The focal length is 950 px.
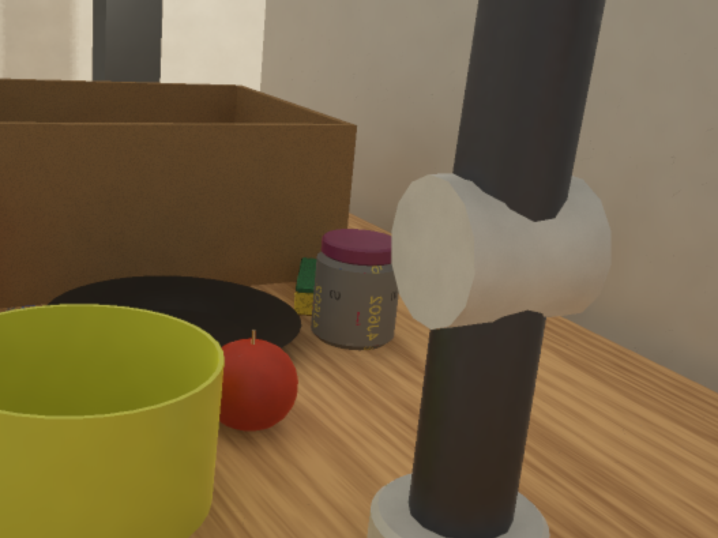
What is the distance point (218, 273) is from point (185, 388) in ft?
1.17

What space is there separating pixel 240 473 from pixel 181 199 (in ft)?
1.23

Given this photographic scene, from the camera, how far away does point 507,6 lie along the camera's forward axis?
0.44 m

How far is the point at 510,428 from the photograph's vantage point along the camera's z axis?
503 millimetres

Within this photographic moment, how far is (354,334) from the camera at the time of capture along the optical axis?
84.9cm

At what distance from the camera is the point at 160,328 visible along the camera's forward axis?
2.084ft

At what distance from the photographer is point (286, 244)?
1010 millimetres

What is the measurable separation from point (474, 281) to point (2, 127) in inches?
21.22

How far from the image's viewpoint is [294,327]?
0.84 metres

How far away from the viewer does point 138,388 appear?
65.2 cm

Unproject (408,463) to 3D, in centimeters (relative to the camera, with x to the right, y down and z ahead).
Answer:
(3.4, 13.6, 66.8)

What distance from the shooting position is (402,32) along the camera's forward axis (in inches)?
49.47

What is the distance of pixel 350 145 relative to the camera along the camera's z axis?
101.4 centimetres

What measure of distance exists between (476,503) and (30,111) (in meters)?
0.81

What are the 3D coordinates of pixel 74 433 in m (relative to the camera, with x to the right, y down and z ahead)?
(-0.145, 0.084, 0.485)

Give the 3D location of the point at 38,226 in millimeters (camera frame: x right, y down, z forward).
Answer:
(-292, -39, 868)
